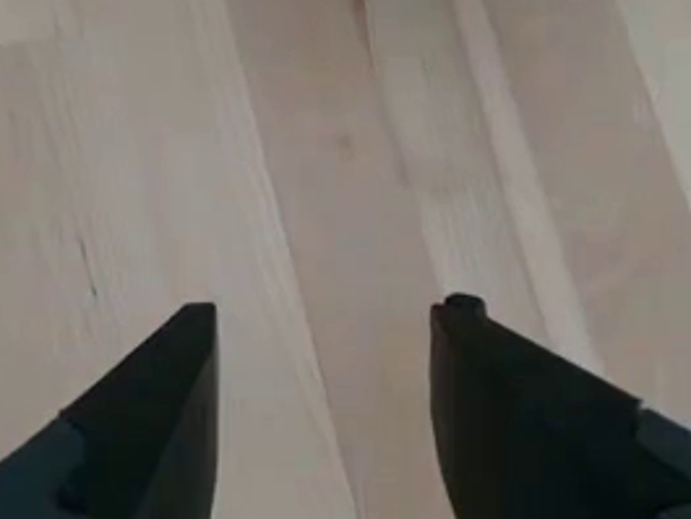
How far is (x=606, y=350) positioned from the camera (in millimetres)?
309

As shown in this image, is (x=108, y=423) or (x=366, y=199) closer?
(x=108, y=423)

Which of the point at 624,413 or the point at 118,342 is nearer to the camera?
the point at 624,413

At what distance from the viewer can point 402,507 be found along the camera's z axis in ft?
0.99

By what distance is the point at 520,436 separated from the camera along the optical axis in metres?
0.08

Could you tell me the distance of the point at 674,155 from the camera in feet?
1.04

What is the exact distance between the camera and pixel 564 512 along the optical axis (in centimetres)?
7.4

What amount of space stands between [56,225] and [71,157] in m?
0.03

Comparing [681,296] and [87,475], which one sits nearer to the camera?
[87,475]

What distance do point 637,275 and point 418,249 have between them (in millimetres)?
77

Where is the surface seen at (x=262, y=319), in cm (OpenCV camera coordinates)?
(-3.1, 2.2, 30.9)

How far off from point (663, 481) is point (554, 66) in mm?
275

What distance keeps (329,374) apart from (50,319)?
0.347 feet

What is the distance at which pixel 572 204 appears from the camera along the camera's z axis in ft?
1.03

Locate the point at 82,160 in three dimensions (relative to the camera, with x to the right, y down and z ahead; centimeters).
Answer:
(-10.2, -3.8, 31.6)

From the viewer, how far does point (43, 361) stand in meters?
0.31

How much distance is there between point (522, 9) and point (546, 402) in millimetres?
271

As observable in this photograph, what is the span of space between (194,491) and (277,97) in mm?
252

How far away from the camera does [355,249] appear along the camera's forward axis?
1.025ft

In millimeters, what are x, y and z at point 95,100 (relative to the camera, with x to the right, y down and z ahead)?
(-98, -62, 319)

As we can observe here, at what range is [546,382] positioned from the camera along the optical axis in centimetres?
8.5
